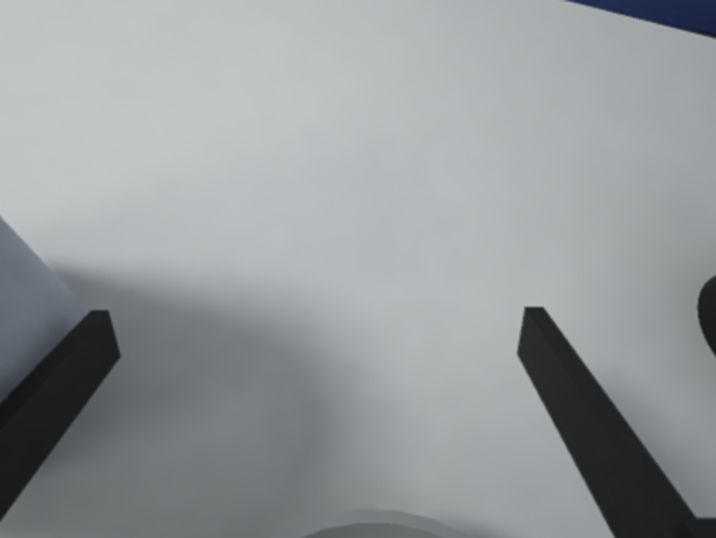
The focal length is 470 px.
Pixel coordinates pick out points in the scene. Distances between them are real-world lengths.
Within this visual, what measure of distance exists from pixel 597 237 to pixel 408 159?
8.5 cm

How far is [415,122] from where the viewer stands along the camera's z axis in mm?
206

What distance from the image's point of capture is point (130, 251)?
156 mm

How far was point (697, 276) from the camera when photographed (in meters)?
0.20

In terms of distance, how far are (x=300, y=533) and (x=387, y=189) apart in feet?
0.41

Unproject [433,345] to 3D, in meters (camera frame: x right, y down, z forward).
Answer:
(0.026, 0.026, 0.166)

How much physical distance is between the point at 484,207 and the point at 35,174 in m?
0.17

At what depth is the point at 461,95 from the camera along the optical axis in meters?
0.22

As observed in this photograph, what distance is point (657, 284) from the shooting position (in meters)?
0.20

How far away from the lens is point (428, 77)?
218 mm

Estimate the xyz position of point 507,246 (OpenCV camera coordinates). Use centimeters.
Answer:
(5.9, -0.9, 18.9)

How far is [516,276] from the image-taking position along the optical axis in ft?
0.60

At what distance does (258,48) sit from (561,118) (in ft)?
0.47

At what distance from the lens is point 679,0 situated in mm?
1265

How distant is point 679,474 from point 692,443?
13mm

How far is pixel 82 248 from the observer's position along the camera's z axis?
153mm

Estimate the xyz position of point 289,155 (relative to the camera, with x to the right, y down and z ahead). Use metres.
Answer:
(-0.027, -0.045, 0.185)
